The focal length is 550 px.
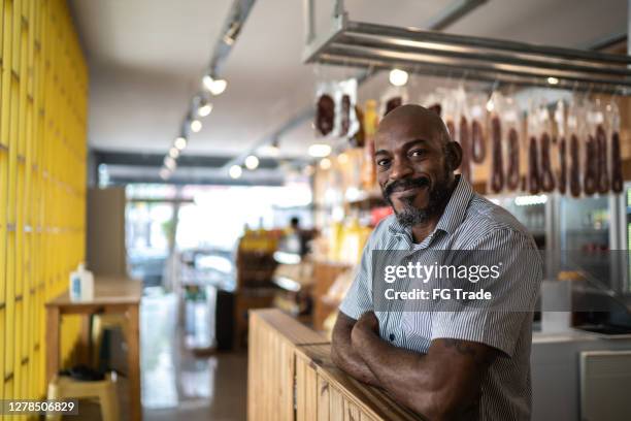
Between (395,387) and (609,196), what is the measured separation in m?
4.19

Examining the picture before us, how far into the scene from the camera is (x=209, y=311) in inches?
325

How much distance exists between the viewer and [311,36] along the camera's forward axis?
113 inches

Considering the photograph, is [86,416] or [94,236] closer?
[86,416]

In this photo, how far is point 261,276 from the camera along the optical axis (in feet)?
26.9

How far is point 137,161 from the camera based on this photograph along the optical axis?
1362cm

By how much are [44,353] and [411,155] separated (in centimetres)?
322

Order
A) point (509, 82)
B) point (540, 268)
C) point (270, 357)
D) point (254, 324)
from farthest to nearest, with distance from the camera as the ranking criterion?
1. point (509, 82)
2. point (254, 324)
3. point (270, 357)
4. point (540, 268)

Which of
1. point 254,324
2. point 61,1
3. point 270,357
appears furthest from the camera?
point 61,1

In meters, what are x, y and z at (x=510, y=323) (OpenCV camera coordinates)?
(0.49, 0.28, 1.37)

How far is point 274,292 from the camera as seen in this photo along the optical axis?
26.8 ft

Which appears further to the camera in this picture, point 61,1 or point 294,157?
point 294,157

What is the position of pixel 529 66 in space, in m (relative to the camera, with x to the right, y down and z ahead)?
(1.13, -0.76, 2.88)

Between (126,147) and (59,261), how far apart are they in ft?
27.4

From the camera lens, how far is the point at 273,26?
525cm

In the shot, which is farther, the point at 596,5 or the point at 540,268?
the point at 596,5

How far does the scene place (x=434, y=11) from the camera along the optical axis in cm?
489

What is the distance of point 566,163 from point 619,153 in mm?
332

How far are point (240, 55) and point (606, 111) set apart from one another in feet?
12.8

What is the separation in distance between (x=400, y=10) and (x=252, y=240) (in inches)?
171

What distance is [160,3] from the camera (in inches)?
184

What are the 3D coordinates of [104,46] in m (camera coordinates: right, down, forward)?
(-2.26, -1.75, 5.86)

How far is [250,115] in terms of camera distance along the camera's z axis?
363 inches
